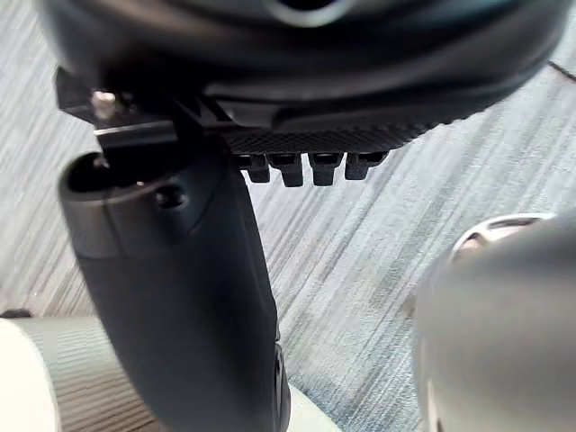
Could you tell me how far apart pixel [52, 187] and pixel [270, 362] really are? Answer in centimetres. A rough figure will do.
142 centimetres
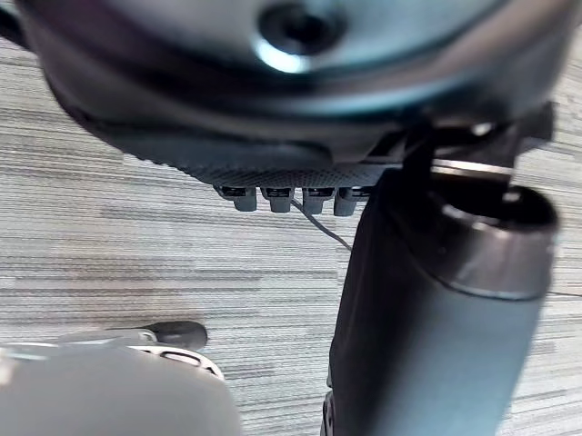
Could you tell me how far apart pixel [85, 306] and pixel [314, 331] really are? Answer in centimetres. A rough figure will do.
46 centimetres
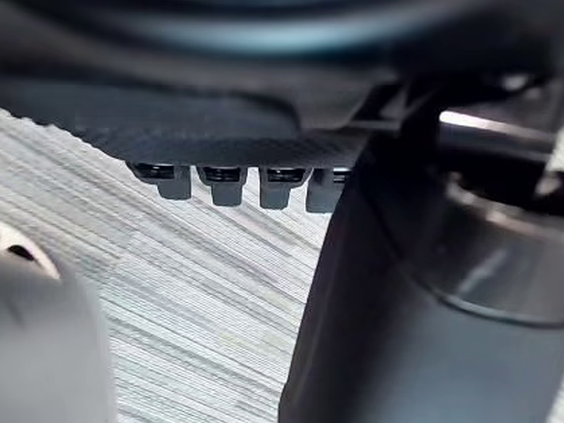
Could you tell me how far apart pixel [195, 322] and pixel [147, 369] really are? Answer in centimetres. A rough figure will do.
9 centimetres
